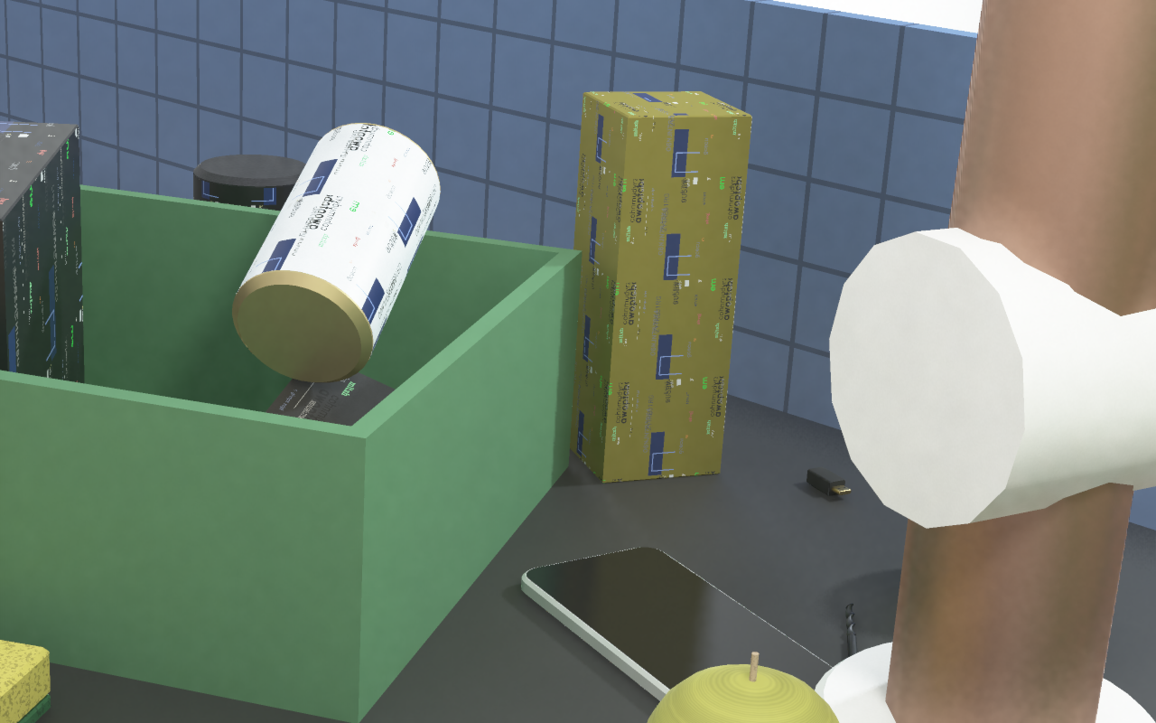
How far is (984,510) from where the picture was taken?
24.33 inches

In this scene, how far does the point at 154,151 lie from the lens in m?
1.703

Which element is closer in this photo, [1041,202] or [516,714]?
[1041,202]

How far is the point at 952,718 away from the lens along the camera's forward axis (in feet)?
2.210

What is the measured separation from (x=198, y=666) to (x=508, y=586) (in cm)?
16.7

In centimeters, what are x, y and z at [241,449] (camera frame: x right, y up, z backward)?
(-12.8, -3.4, -72.0)

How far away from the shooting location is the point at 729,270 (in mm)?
981

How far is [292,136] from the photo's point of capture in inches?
62.14

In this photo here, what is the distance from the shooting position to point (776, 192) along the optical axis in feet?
4.173

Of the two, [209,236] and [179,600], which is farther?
[209,236]

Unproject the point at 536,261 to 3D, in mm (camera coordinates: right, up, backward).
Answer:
(-21, 52, -977)

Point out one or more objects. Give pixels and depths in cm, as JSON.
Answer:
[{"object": "box", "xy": [657, 280], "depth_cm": 96.8}]

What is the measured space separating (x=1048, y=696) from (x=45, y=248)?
1.638ft

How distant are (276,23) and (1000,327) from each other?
1.069 meters

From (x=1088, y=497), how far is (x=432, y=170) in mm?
392

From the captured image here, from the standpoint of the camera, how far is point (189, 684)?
0.758m

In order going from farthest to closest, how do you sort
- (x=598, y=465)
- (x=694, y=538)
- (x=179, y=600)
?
(x=598, y=465), (x=694, y=538), (x=179, y=600)

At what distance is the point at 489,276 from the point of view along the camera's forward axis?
0.987 m
